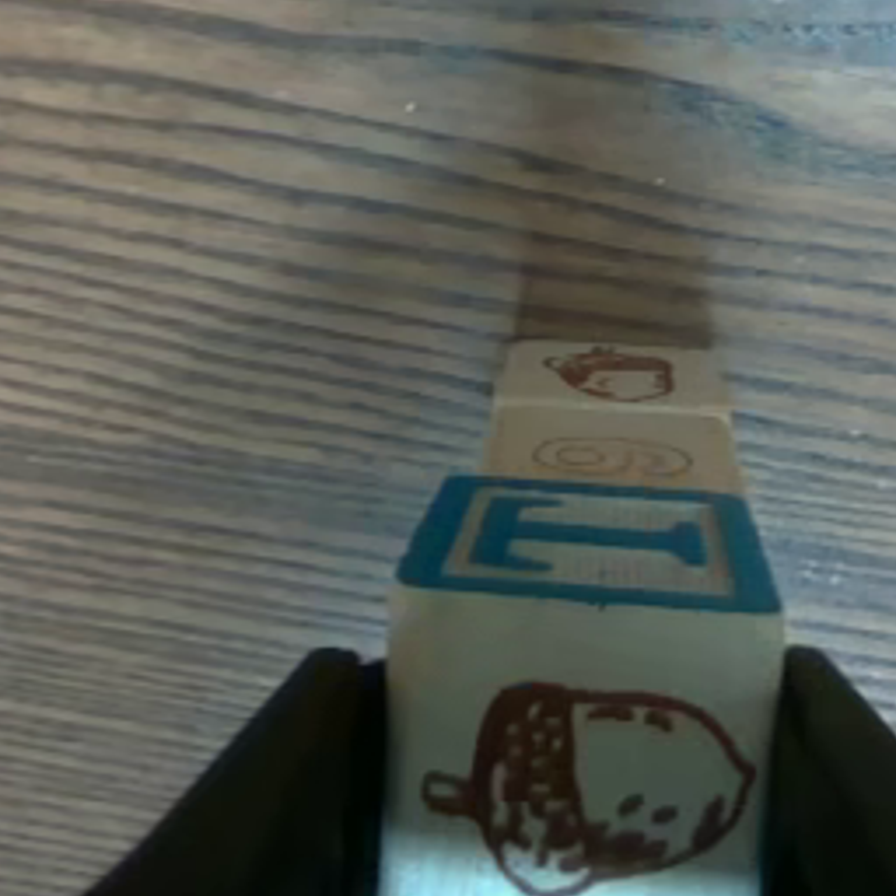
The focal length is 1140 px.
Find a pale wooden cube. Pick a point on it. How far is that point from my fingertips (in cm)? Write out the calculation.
Where the fingertips would meet: pixel (524, 717), depth ≈ 9.5 cm
Pale wooden cube: pixel (582, 666), depth ≈ 8.5 cm
Ahead = object depth − fingertip depth = 8.5 − 9.5 = -1.0 cm
Right of the fingertips ≈ 0.4 cm
Down from the fingertips ≈ -0.7 cm
Straight-line distance = √(ahead² + right² + down²) = √((-1.0)² + 0.4² + (-0.7)²) = 1.3 cm
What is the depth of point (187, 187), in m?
0.172
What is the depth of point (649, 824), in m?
0.084
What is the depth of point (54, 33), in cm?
16.8
